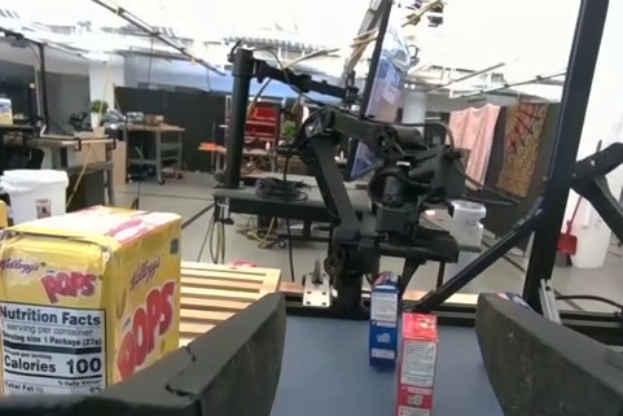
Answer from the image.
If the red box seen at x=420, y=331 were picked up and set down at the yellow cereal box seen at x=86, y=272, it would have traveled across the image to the left.
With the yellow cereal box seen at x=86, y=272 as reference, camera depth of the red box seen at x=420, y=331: farther.
